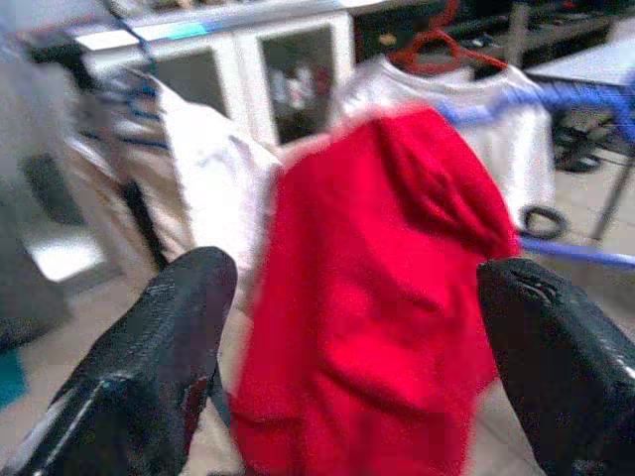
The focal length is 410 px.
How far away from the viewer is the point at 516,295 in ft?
0.27

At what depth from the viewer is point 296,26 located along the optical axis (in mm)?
1061

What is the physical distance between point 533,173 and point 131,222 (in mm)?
672

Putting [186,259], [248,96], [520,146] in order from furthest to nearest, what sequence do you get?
1. [248,96]
2. [520,146]
3. [186,259]

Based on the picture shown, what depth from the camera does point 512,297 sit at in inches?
3.29

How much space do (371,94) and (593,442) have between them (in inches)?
27.95

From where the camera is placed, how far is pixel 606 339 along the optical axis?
0.202 ft

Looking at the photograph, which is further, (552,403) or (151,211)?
(151,211)

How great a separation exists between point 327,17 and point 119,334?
1.21 meters

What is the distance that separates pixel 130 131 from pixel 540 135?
0.65m

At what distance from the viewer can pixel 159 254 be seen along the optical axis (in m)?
0.55

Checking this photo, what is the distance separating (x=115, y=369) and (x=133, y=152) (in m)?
0.52

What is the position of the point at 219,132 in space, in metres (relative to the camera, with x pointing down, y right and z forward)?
(-0.125, -0.116, 0.463)

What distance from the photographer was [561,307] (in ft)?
0.23

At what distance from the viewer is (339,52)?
3.778 ft

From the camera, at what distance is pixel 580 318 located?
0.218 ft

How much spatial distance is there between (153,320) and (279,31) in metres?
1.13

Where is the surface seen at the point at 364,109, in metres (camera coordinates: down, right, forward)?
(-0.234, 0.079, 0.713)

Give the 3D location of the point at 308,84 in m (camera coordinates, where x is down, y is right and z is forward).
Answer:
(-0.474, -0.038, 1.212)

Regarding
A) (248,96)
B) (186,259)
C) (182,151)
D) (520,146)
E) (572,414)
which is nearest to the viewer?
(572,414)

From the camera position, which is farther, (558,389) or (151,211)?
(151,211)

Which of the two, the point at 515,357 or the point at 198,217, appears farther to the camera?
the point at 198,217

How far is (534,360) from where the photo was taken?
0.246 ft
